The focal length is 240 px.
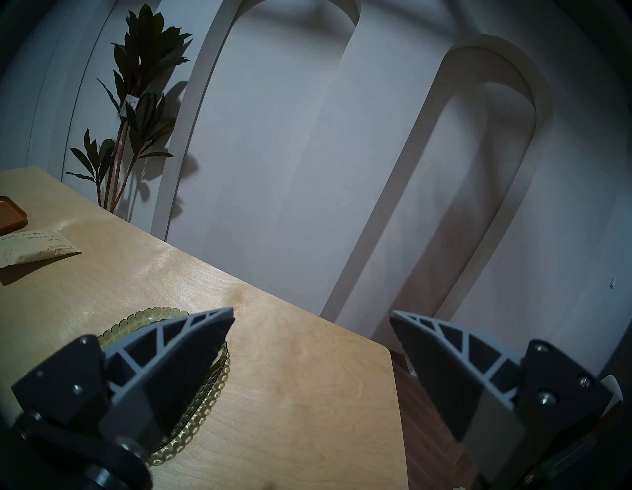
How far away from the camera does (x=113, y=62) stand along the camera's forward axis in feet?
4.748

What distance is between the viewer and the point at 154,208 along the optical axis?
152.8 centimetres

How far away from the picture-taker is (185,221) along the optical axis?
173.2 cm

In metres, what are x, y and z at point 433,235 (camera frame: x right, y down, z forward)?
(0.837, -0.053, 1.613)

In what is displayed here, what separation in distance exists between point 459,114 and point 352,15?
0.924 m

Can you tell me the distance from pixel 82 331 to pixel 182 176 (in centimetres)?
162.9

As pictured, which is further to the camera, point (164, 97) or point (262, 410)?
point (164, 97)

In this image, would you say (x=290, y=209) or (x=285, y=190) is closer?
(x=290, y=209)

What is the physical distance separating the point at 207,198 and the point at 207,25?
3.596 ft

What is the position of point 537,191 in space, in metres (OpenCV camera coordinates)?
(1.385, -0.321, 1.252)

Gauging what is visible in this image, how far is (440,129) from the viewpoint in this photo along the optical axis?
1431 mm

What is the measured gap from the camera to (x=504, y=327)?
1353 mm

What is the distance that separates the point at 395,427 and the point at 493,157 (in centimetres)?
177.4

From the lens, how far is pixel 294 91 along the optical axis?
56.19 inches

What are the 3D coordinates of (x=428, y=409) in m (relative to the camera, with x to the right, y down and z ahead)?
(0.775, 1.111, 1.440)

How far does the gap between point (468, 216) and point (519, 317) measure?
0.733 m

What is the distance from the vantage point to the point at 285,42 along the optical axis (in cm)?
134.9

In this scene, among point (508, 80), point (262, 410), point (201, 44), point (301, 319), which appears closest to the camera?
point (262, 410)

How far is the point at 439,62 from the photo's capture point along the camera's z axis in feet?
3.768

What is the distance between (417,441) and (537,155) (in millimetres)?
1901

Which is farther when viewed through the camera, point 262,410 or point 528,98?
point 528,98

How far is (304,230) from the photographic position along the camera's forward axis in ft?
4.915

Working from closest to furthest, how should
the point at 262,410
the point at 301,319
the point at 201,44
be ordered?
the point at 262,410 → the point at 301,319 → the point at 201,44
